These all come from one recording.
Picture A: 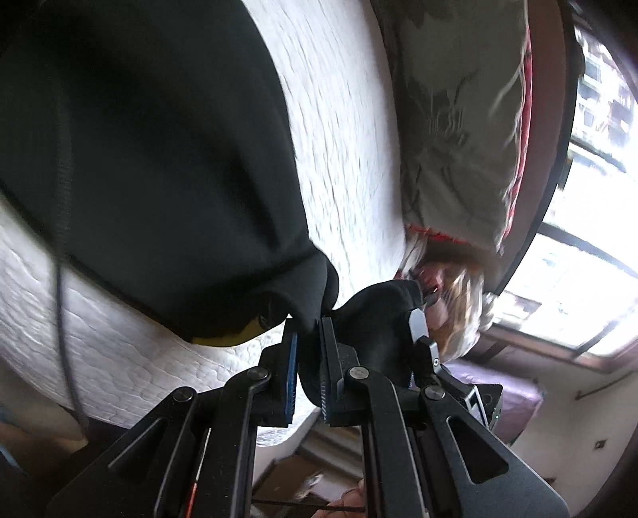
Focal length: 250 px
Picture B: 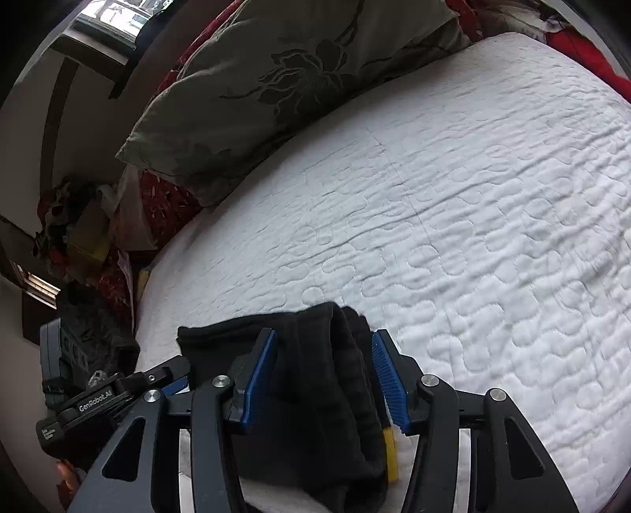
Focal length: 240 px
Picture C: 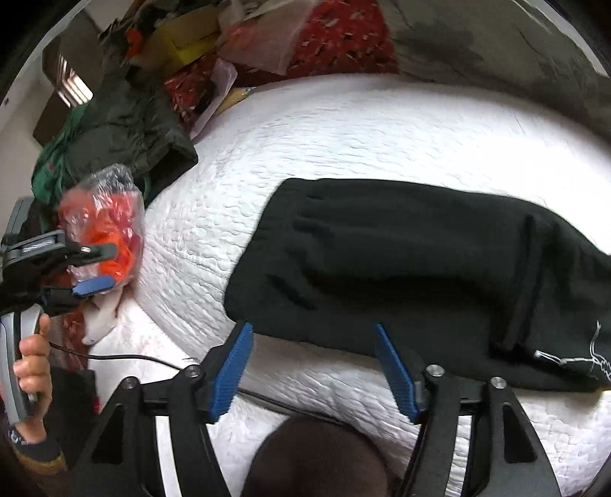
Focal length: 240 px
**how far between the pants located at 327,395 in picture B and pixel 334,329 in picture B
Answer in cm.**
4.1 cm

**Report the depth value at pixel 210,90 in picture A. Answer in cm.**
9.5 cm

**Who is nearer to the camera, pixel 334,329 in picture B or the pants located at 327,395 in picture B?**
the pants located at 327,395 in picture B

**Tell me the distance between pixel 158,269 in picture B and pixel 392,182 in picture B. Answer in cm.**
68.6 cm

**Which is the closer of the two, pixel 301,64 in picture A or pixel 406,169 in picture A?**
pixel 301,64 in picture A

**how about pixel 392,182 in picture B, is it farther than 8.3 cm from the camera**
yes

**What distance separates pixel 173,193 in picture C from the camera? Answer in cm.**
38.5 cm

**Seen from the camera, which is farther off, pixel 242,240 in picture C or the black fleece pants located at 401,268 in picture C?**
pixel 242,240 in picture C

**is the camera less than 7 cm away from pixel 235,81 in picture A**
no

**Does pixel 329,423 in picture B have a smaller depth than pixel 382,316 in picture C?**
yes

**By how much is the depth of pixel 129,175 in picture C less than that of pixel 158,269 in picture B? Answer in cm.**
28.7 cm

